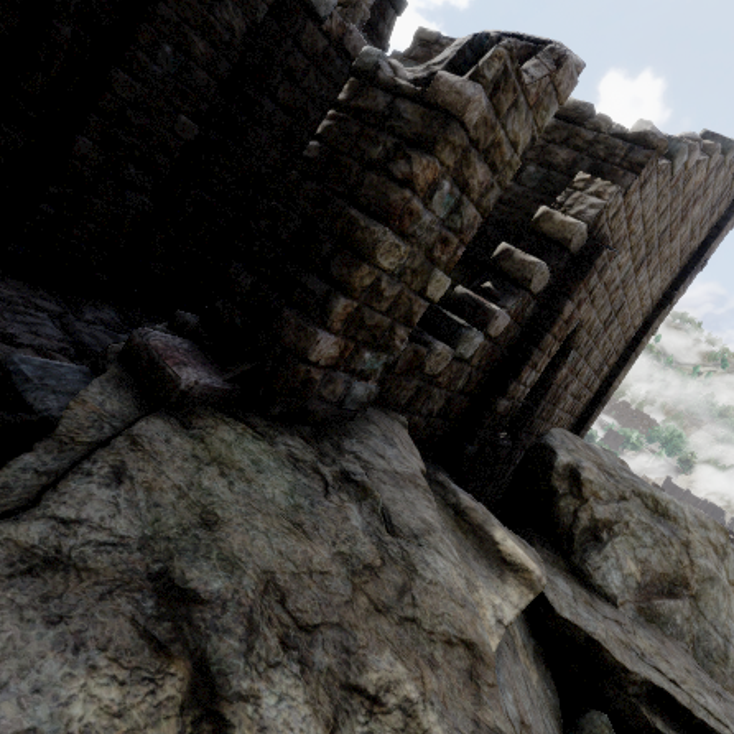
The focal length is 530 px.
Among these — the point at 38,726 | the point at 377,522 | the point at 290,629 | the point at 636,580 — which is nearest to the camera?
the point at 38,726

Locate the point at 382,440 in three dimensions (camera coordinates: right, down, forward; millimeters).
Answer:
(185, 737, 5508)

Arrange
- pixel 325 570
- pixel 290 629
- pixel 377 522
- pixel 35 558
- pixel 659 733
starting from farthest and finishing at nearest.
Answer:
pixel 659 733 → pixel 377 522 → pixel 325 570 → pixel 290 629 → pixel 35 558

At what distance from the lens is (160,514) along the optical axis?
2942mm

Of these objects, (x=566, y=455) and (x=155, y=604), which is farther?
(x=566, y=455)

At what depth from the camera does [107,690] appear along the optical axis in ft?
6.80

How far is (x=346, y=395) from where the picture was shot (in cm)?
513

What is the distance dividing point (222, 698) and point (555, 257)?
298 inches

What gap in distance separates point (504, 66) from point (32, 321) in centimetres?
575

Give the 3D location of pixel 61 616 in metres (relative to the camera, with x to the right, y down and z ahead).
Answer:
(-1.18, 0.96, 2.21)

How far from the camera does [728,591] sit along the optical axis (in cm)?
1057

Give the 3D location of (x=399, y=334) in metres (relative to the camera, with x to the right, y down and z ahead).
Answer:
(0.34, -0.33, 5.21)

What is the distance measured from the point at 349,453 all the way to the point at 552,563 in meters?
4.93

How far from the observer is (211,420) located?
13.6 ft

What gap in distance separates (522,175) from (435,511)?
24.2 feet

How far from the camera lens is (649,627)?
8387mm

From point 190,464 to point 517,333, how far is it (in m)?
6.39

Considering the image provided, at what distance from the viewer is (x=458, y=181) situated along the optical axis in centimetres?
448

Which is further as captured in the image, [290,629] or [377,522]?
[377,522]

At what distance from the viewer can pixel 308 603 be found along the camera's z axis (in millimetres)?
2936

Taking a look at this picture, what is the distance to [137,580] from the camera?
100 inches

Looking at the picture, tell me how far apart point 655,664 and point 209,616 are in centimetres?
740

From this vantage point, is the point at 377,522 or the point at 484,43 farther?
the point at 484,43
